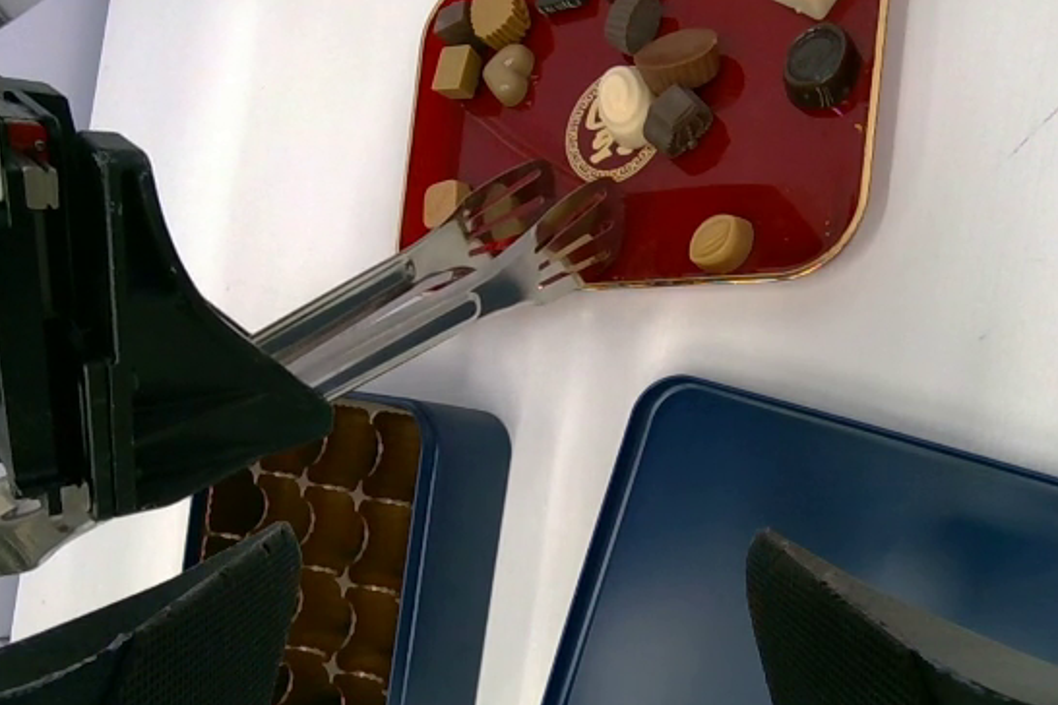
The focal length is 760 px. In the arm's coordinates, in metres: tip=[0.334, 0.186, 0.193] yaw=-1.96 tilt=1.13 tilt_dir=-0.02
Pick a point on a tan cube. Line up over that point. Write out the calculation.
Tan cube: at (460, 66)
Going straight down, the gripper lands at: (802, 552)
Offset right in the picture ≈ -0.154 m
Offset up in the picture ≈ 0.247 m
Picture right, in the arm's axes = (cos(yaw), sin(yaw)) = (cos(-1.96), sin(-1.96)) = (-0.379, -0.925)
Picture up, in the arm's axes = (-sin(yaw), cos(yaw)) = (0.925, -0.379)
Move = offset right * picture right + offset up * picture up = -0.154 * (-0.379, -0.925) + 0.247 * (0.925, -0.379) = (0.287, 0.049) m
Goal = tip + move = (0.334, 0.186) + (0.287, 0.049) = (0.621, 0.235) m
Length of the move = sqrt(0.287^2 + 0.049^2) = 0.291 m
Lined up before moving (within 0.02 m)? 0.291 >= 0.02, so no
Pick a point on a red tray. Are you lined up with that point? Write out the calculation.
Red tray: at (777, 165)
Going straight down, the gripper lands at: (802, 552)
Offset right in the picture ≈ -0.002 m
Offset up in the picture ≈ 0.155 m
Picture right, in the arm's axes = (cos(yaw), sin(yaw)) = (cos(-1.96), sin(-1.96)) = (-0.379, -0.925)
Picture up, in the arm's axes = (-sin(yaw), cos(yaw)) = (0.925, -0.379)
Move = offset right * picture right + offset up * picture up = -0.002 * (-0.379, -0.925) + 0.155 * (0.925, -0.379) = (0.144, -0.057) m
Goal = tip + move = (0.334, 0.186) + (0.144, -0.057) = (0.478, 0.129) m
Length of the move = sqrt(0.144^2 + (-0.057)^2) = 0.155 m
Lined up (within 0.02 m)? 0.155 >= 0.02, so no
